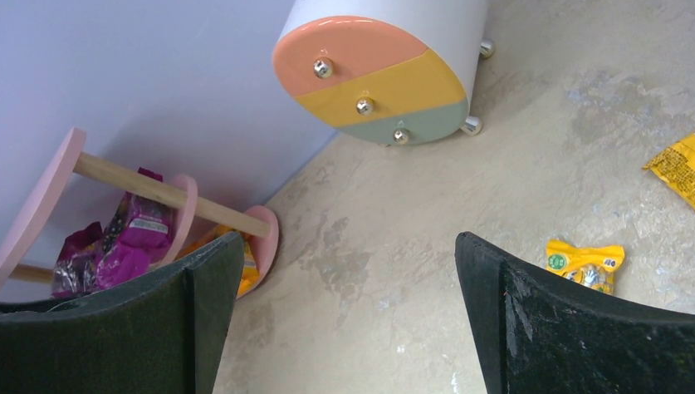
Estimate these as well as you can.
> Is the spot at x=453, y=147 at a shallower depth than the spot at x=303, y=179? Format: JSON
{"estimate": true}
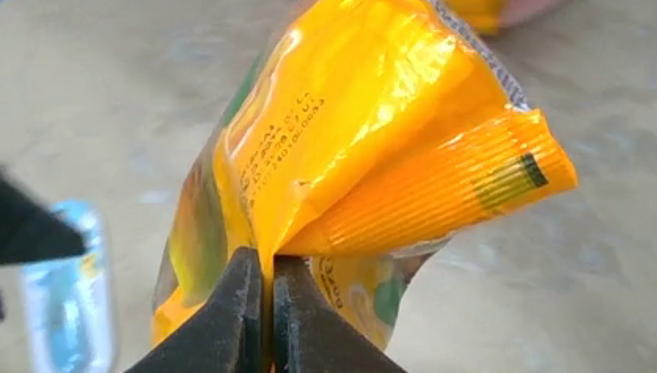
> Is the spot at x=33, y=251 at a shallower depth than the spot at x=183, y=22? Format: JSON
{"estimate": true}
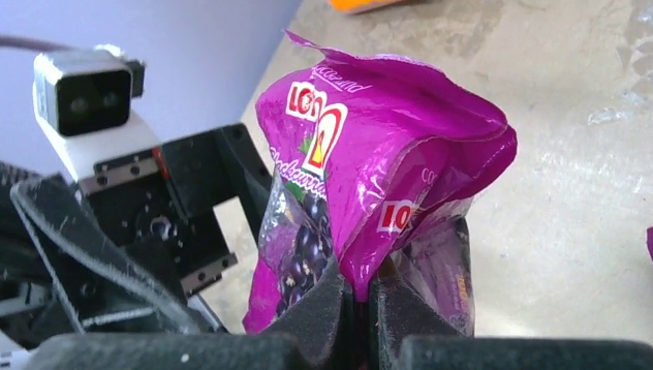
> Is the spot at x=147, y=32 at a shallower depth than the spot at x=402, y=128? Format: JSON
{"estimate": false}
